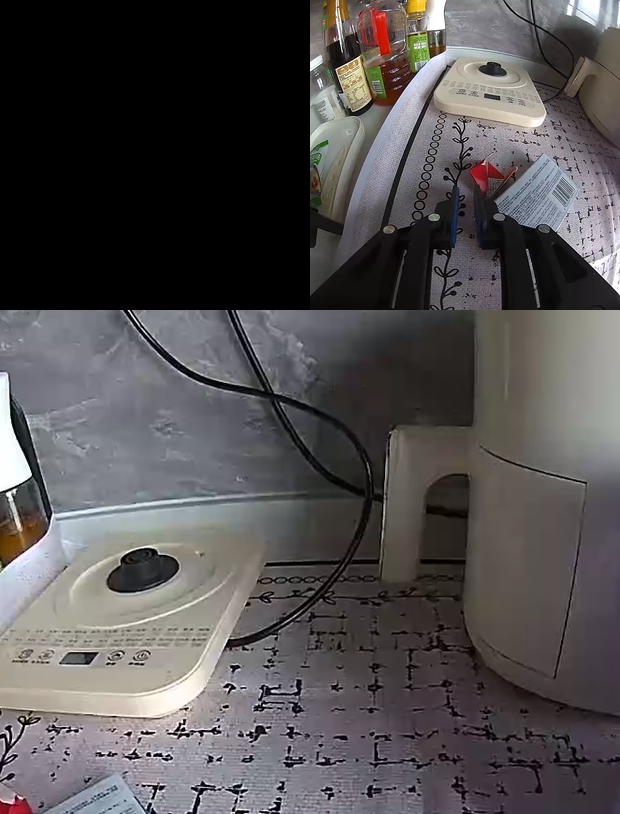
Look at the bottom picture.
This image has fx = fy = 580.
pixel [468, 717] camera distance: 11.8 in
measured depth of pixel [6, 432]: 17.0 in
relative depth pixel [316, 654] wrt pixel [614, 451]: 5.4 in
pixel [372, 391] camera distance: 17.7 in
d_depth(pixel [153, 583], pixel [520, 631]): 4.6 in
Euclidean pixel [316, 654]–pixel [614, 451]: 8.7 in
